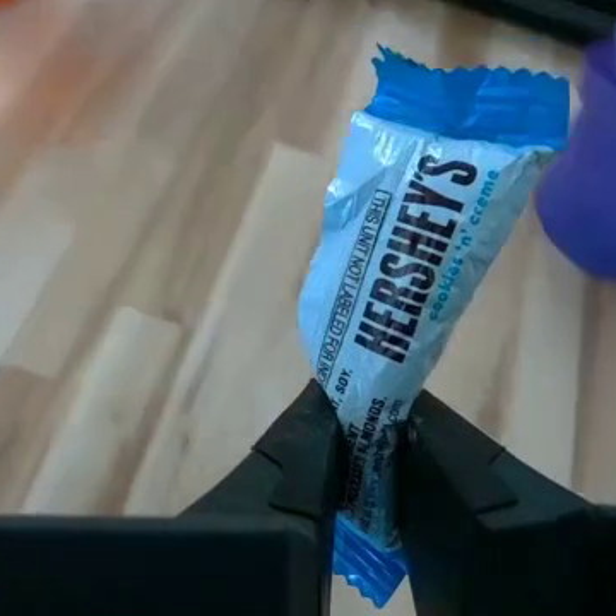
### The gripper tips — how far from the blue-white candy near (411, 276)?
approximately 3.7 centimeters

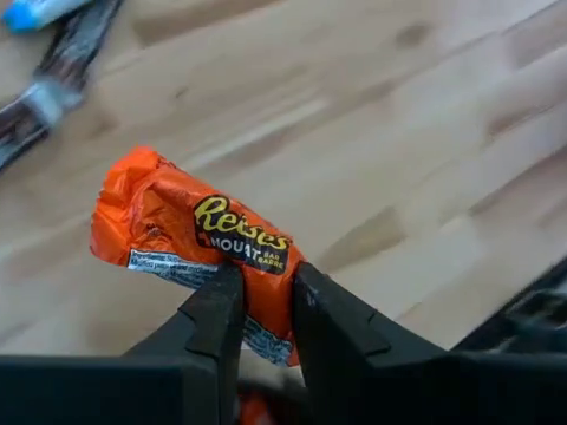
### The gripper tips — how far from the orange-wrapped candy near (191, 237)?
approximately 2.6 centimeters

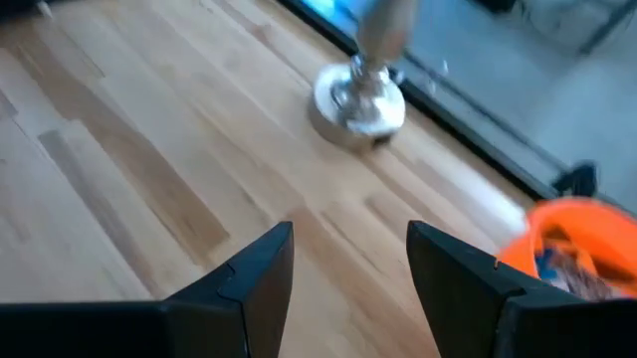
### The gripper tips — how far from the orange bowl near (577, 248)?
approximately 32.9 centimeters

